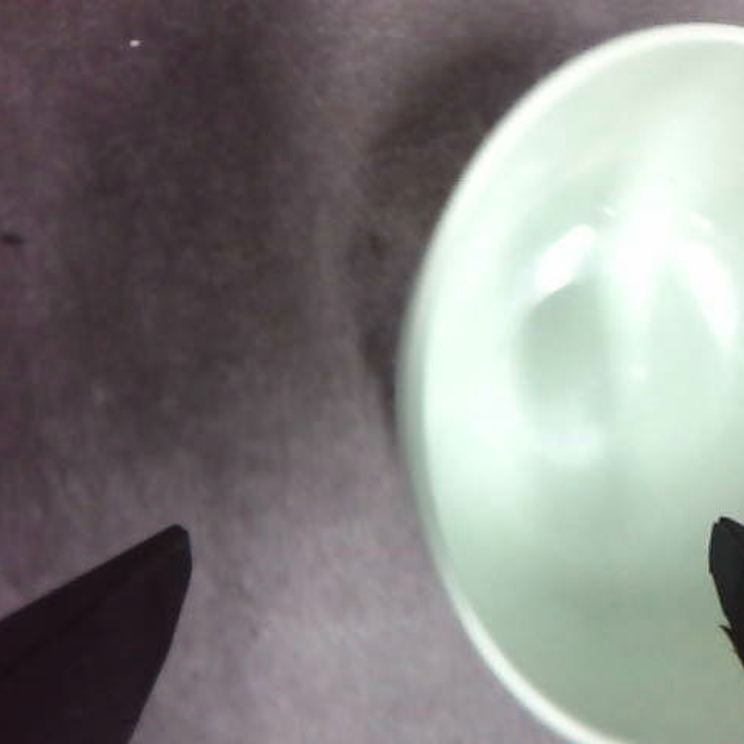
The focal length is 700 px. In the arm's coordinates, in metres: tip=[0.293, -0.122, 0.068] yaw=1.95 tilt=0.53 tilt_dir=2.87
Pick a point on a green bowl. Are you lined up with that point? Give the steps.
Green bowl: at (675, 313)
Spot straight below the gripper: (455, 539)
Gap right in the picture: about 0.074 m
Gap up in the picture: about 0.048 m
Picture right, in the arm's axes = (cos(yaw), sin(yaw)) = (cos(1.95), sin(1.95)) = (-0.370, 0.929)
Picture up, in the arm's axes = (-sin(yaw), cos(yaw)) = (-0.929, -0.370)
Move = gap right * picture right + gap up * picture up = 0.074 * (-0.370, 0.929) + 0.048 * (-0.929, -0.370) = (-0.072, 0.051) m
Goal = tip + move = (0.293, -0.122) + (-0.072, 0.051) = (0.221, -0.071) m
Distance to move = sqrt((-0.072)^2 + 0.051^2) = 0.088 m
Lined up (within 0.02 m)? 0.088 >= 0.02, so no
